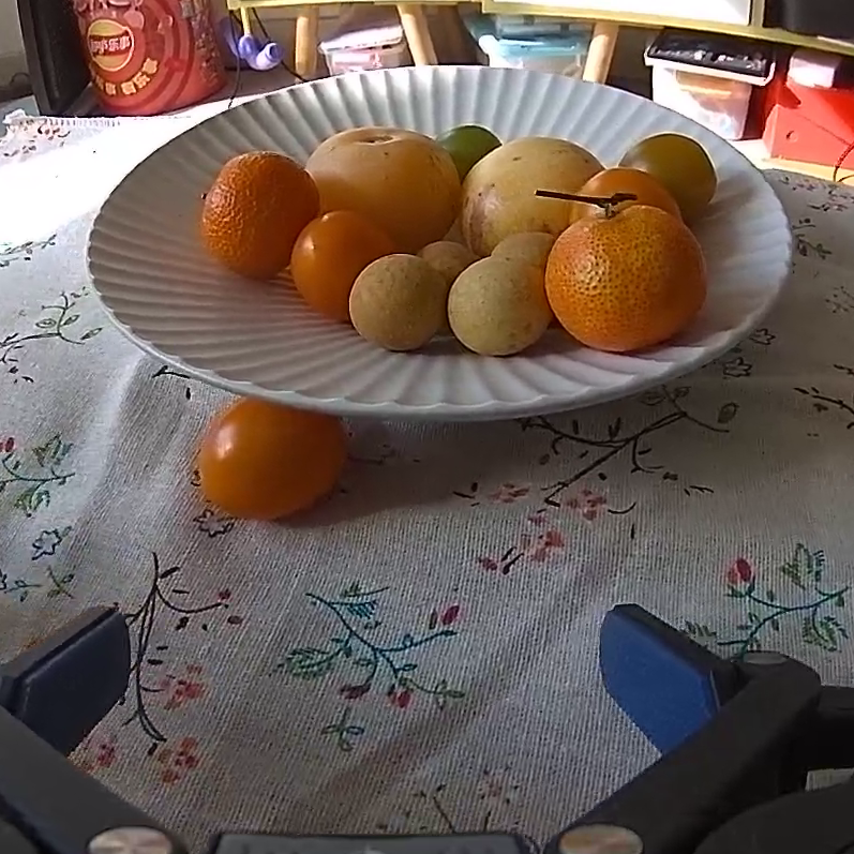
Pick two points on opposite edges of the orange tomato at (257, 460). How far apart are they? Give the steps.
Physical size ≈ 3.4 cm
Opposite edges: (200, 448), (338, 478)
Apparent size = sqrt((338 - 200)^2 + (478 - 448)^2) = 141 px
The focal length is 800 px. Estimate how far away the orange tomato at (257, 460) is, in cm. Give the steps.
Distance from the camera = focal length * physical size / apparent size = 800 * 3.4 / 141 = 19.3 cm
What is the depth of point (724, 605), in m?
0.155
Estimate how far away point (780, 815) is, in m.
0.055
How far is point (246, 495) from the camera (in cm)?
18.3
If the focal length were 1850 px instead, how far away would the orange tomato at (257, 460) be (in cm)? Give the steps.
Distance from the camera = focal length * physical size / apparent size = 1850 * 3.4 / 141 = 44.6 cm
